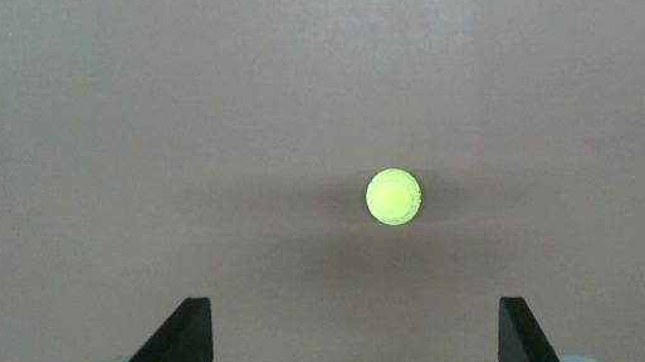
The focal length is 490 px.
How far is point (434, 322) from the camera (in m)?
0.619
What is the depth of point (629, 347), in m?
0.618
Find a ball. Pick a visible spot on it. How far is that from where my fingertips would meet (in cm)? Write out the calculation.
Where the fingertips would meet: at (356, 305), depth ≈ 16.4 cm
Ball: at (394, 195), depth ≈ 56.2 cm
Ahead = object depth - fingertip depth = 56.2 - 16.4 = 39.8 cm
Right of the fingertips ≈ 1.8 cm
Down from the fingertips ≈ 2.3 cm
Distance = √(ahead² + right² + down²) = √(39.8² + 1.8² + 2.3²) = 39.9 cm
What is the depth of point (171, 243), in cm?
61.5
